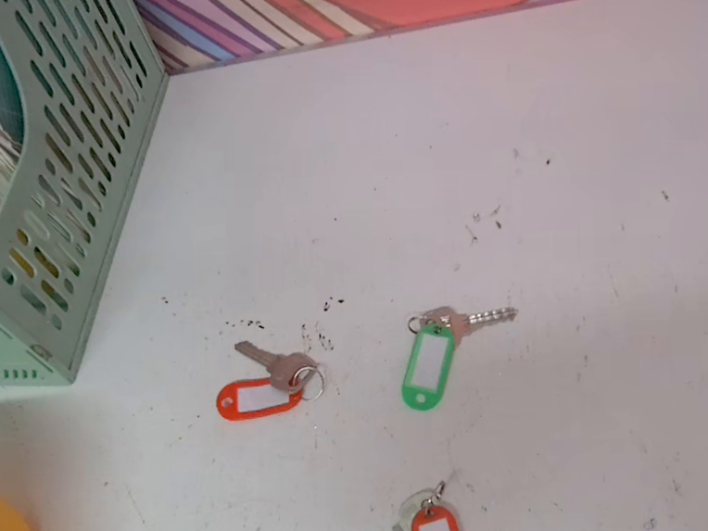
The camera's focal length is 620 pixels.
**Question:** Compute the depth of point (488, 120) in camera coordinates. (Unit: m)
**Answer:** ~0.441 meters

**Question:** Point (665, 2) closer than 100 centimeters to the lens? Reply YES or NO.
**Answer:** YES

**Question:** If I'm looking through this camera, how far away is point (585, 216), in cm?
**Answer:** ~37.9 centimeters

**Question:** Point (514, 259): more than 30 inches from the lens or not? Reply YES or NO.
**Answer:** NO

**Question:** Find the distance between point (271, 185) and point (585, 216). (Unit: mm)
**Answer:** ~206 millimeters

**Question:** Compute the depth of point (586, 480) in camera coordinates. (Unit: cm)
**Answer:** ~28.9 centimeters

